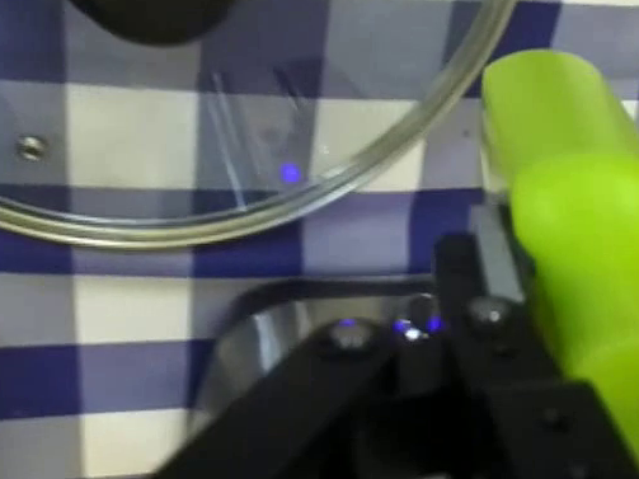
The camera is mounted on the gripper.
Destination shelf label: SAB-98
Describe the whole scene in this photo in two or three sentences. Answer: A clear glass lid with a metal rim and a dark knob lies on a blue and white checked cloth. Below it is a shiny metal item with rounded corners, partly hidden by a black gripper. A bright lime-green object with a rounded shape fills the right side.
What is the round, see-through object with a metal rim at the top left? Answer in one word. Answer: Lid
How far does pixel x=427, y=250 lie from the point of view of this shot in cm? Answer: 39.7cm
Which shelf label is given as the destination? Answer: SAB-98
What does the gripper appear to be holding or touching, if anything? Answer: Apparently a bright lime-green object
